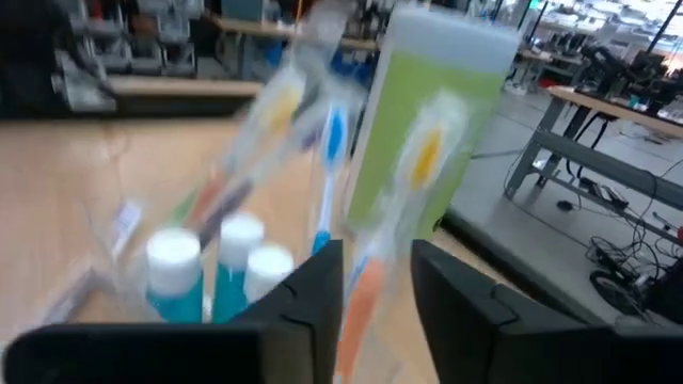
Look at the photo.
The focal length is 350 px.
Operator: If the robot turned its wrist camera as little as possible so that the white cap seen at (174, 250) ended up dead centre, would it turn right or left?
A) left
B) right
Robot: A) left
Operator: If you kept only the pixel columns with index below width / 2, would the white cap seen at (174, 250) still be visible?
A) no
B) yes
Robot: B) yes
